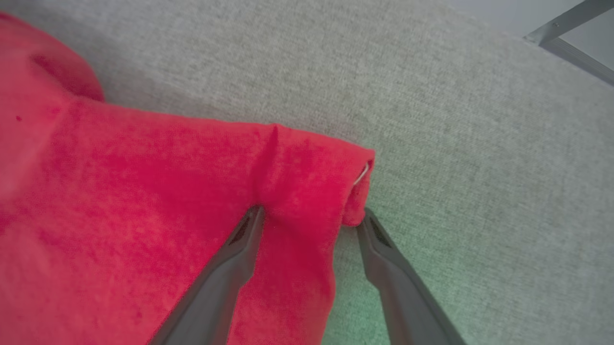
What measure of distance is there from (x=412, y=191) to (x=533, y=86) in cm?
9.2

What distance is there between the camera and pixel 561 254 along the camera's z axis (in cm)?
12.0

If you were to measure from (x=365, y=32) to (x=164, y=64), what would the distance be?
0.340ft

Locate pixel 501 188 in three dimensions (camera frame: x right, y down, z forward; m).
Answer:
(0.103, 0.009, 0.122)

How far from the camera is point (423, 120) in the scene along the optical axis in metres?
0.12

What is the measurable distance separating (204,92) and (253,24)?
43 mm

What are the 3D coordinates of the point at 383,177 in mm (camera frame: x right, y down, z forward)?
(38, 3, 118)

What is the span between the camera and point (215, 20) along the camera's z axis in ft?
0.39

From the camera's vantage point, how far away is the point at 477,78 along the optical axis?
0.12 metres

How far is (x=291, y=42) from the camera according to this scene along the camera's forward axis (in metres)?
0.12

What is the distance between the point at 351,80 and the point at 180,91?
8.6cm

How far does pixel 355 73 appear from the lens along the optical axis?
4.75 inches

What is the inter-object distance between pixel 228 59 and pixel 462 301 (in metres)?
0.17

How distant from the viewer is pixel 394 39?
0.401ft

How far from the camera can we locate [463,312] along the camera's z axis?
0.12m

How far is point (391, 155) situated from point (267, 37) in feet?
0.29

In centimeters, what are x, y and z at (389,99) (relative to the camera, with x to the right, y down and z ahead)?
(4.3, -3.7, 12.1)

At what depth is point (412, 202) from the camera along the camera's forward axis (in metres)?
0.12
